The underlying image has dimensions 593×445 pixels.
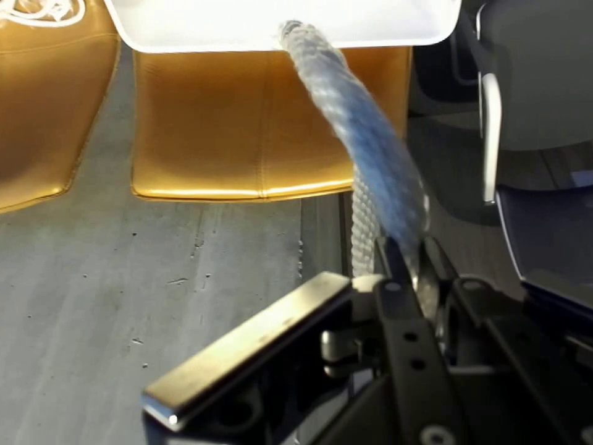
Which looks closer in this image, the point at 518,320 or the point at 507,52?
the point at 518,320

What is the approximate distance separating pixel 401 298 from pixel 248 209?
1.972 feet

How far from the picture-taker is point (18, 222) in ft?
2.54

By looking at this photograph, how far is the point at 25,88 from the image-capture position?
27.05 inches

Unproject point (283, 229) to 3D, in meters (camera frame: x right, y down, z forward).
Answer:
(-0.018, 0.010, 0.672)

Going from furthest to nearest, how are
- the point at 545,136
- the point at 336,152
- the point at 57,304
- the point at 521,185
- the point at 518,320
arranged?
the point at 521,185, the point at 545,136, the point at 57,304, the point at 336,152, the point at 518,320

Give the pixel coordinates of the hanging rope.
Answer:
(363, 135)

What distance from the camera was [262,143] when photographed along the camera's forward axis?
61.2cm

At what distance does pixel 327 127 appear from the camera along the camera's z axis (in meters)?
0.60

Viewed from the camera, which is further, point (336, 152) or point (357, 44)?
point (336, 152)

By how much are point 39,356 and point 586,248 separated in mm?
1116

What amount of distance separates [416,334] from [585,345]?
4.6cm

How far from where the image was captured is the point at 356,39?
520 mm

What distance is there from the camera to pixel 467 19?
0.98 meters

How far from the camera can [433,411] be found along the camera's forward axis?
0.242 ft

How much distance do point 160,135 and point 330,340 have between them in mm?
569

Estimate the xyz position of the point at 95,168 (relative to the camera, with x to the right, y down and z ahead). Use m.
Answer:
(-0.348, -0.094, 0.820)

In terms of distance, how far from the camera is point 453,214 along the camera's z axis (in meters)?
1.35
